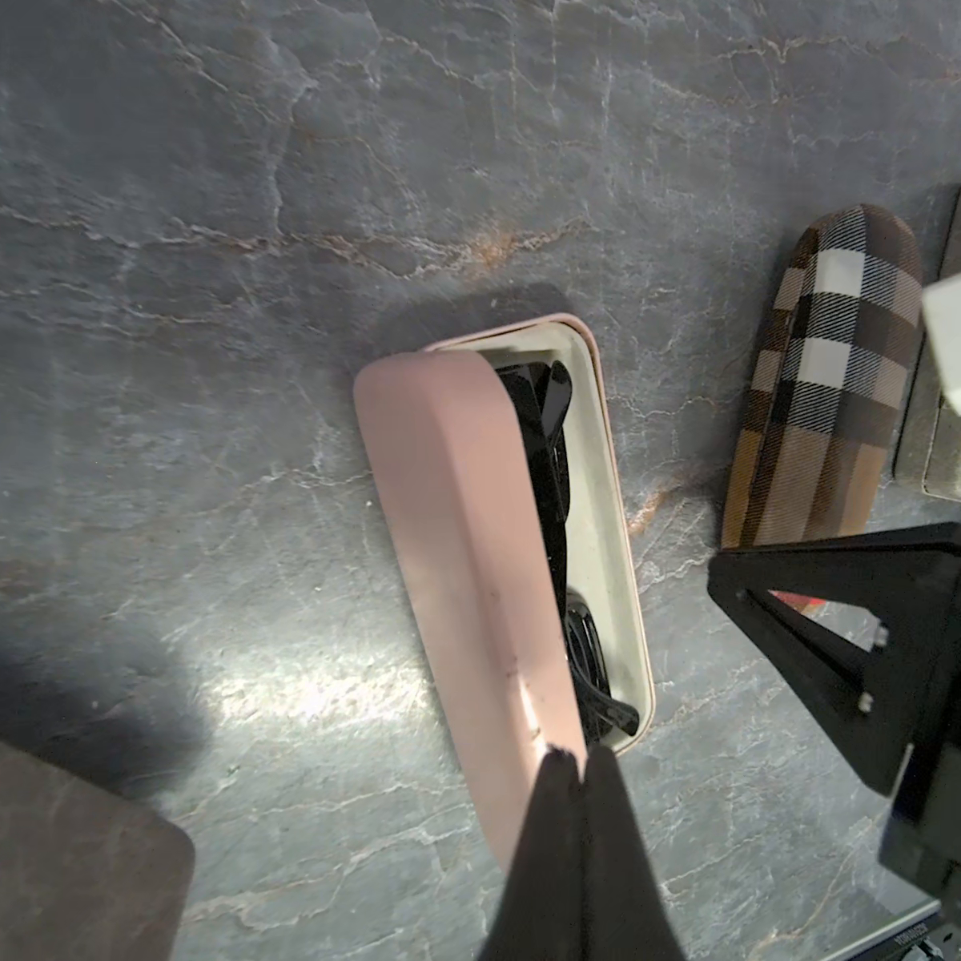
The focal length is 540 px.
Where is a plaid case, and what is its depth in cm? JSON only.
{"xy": [842, 325], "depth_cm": 20.7}
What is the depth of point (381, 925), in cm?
19.9
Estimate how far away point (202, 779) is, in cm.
16.2
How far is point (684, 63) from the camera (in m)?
0.199
